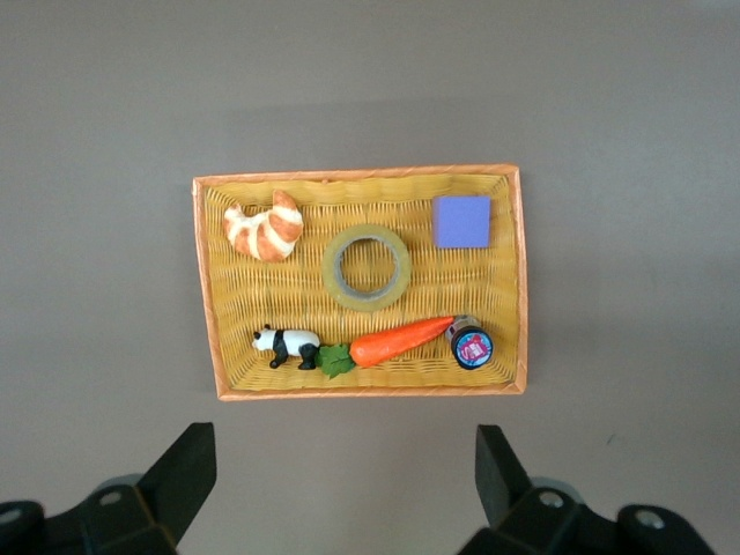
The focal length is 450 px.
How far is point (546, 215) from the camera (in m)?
0.597
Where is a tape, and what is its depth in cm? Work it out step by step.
Location: (361, 301)
Opposite edges: (322, 268), (411, 268)
Apparent size = 411 - 322 = 89 px
True size: about 11.1 cm
Distance from the camera = focal length * true size / apparent size = 450 * 11.1 / 89 = 56.1 cm
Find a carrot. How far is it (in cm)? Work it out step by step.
Location: (371, 349)
Opposite edges: (352, 356), (453, 322)
Apparent size = sqrt((453 - 352)^2 + (356 - 322)^2) = 107 px
True size: about 14.0 cm
Distance from the camera = focal length * true size / apparent size = 450 * 14.0 / 107 = 58.9 cm
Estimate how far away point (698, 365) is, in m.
0.617
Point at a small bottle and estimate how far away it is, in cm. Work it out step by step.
Location: (471, 343)
Opposite edges: (452, 349), (485, 333)
Apparent size = sqrt((485 - 452)^2 + (349 - 333)^2) = 37 px
True size: about 4.4 cm
Distance from the camera = focal length * true size / apparent size = 450 * 4.4 / 37 = 53.5 cm
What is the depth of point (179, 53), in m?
0.581
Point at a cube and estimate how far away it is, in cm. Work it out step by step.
Location: (460, 219)
Opposite edges: (433, 222), (489, 222)
Apparent size = 489 - 433 = 56 px
True size: about 6.7 cm
Distance from the camera = focal length * true size / apparent size = 450 * 6.7 / 56 = 53.8 cm
